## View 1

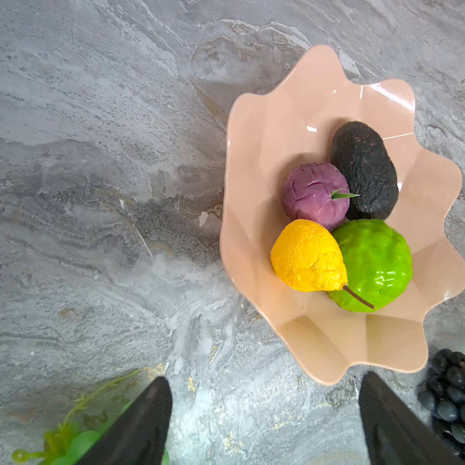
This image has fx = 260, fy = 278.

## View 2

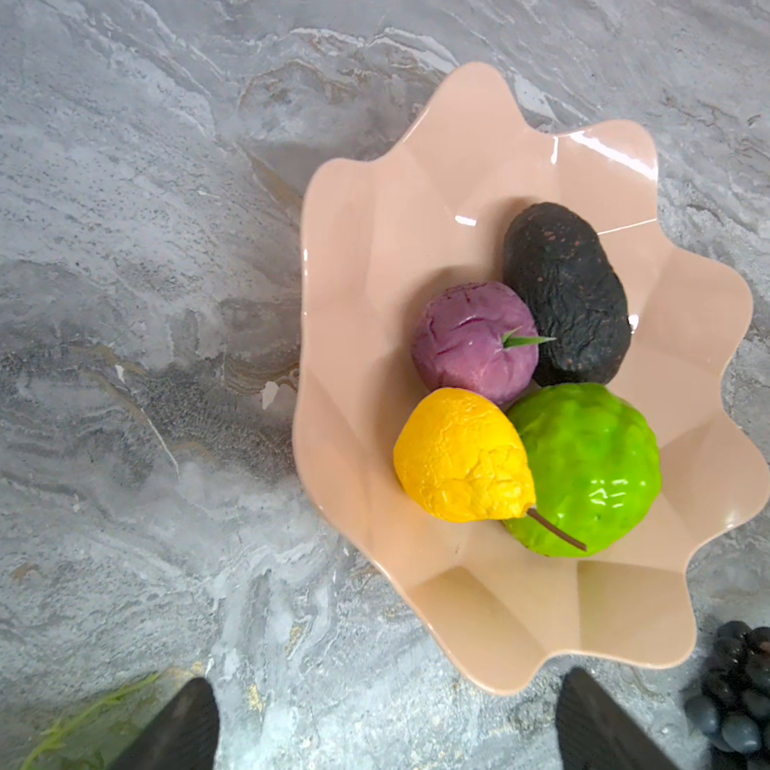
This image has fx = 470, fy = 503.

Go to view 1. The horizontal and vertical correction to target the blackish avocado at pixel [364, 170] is 4 inches right and 1 inch up.
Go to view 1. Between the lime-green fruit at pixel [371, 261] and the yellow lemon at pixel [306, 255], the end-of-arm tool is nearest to the yellow lemon.
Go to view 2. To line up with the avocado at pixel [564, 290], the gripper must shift right.
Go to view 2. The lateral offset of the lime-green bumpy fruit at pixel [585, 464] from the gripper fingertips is 3 inches right.
